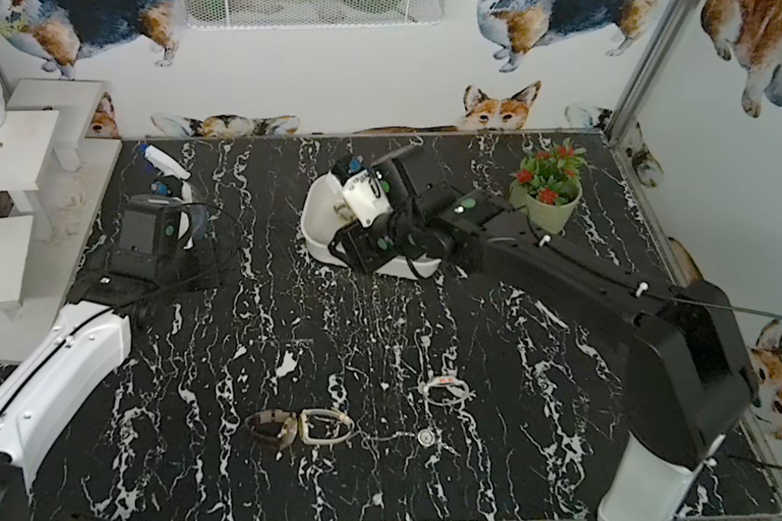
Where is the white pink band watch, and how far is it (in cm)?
(438, 390), 91.0 cm
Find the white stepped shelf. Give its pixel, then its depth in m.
(2, 304), 0.827 m
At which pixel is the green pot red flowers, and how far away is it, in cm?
(546, 186), 100.9 cm
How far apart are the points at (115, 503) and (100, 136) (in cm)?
71.1
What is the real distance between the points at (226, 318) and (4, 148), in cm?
42.1
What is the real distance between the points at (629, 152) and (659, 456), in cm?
88.8
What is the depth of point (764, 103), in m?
0.91
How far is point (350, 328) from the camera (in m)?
0.98
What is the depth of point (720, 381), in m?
0.51
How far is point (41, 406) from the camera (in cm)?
48.0
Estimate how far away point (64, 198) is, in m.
1.14
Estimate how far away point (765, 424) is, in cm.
91.2
